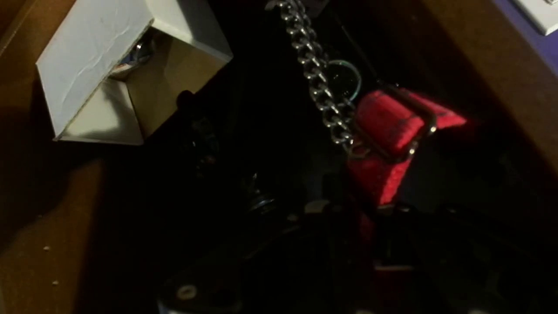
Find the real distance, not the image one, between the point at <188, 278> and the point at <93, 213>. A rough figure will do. 31 cm
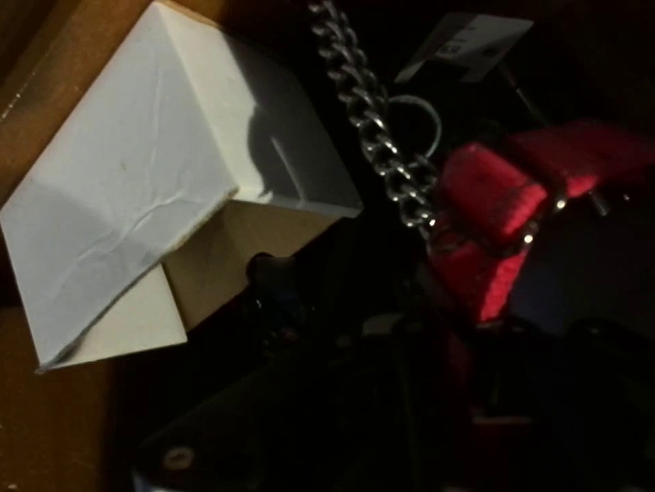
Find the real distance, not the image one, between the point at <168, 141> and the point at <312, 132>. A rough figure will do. 7 cm
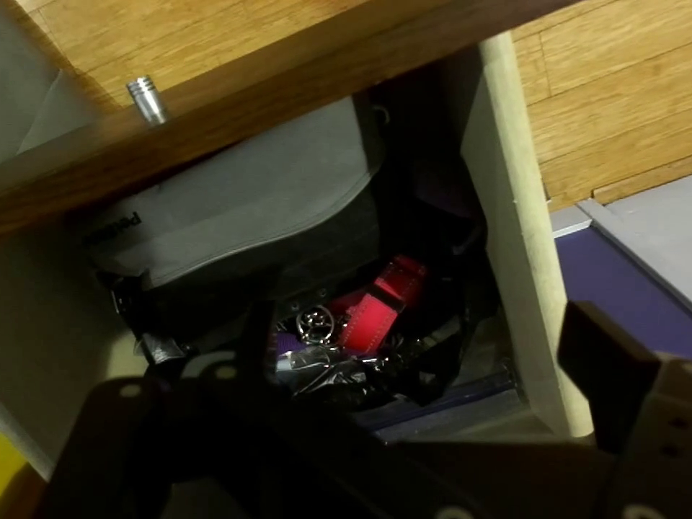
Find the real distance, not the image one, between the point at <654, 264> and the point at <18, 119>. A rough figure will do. 128 cm
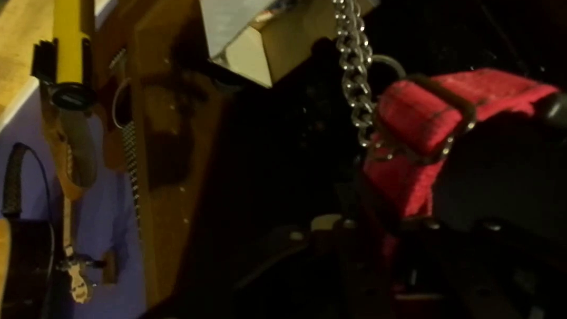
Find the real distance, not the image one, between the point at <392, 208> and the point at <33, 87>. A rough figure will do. 237 cm
